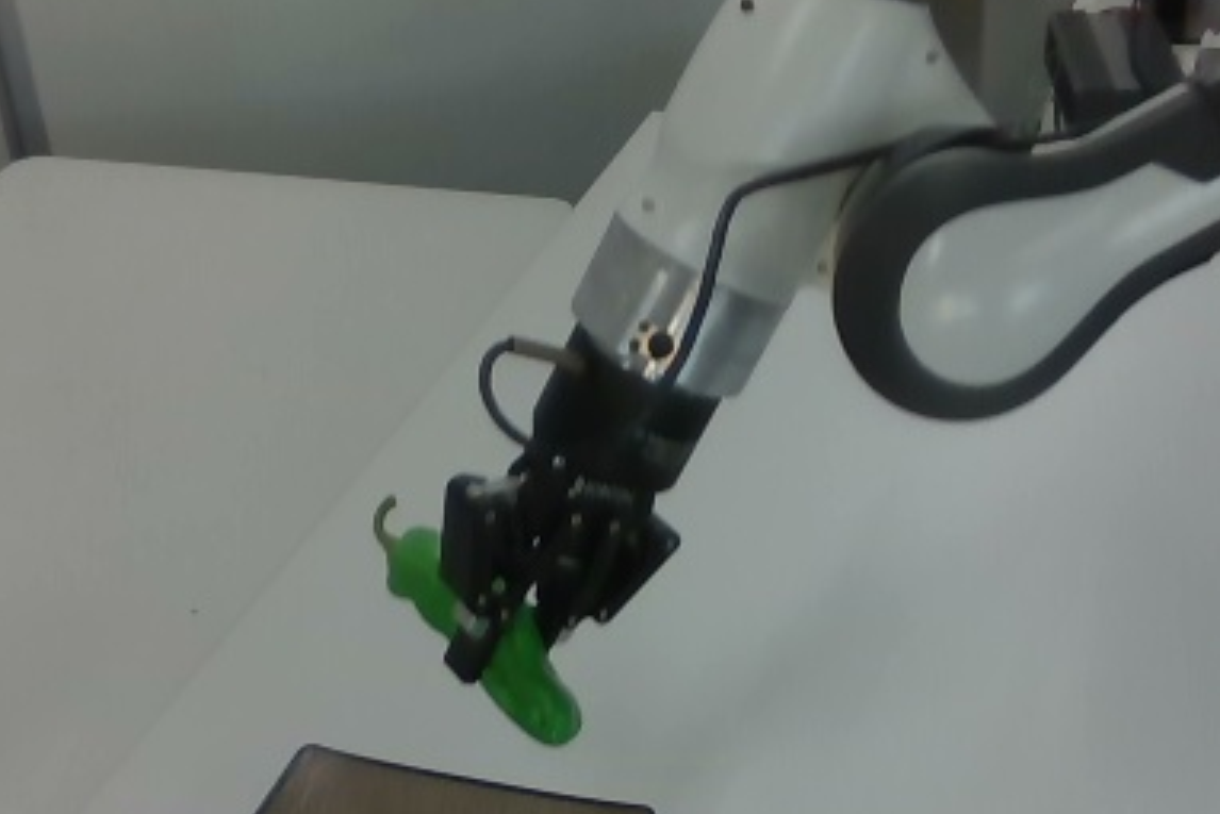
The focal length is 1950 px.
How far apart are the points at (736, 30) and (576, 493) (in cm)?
21.6
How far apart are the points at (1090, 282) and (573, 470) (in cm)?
24.9
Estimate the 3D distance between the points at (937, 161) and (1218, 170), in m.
0.105
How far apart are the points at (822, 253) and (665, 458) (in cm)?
11.2
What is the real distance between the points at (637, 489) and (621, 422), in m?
0.034
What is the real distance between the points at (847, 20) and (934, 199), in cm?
9.7
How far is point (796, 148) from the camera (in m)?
0.796
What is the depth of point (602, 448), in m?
0.862
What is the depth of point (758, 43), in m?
0.788
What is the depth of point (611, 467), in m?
0.865
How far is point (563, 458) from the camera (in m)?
0.870
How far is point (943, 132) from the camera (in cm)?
81.4
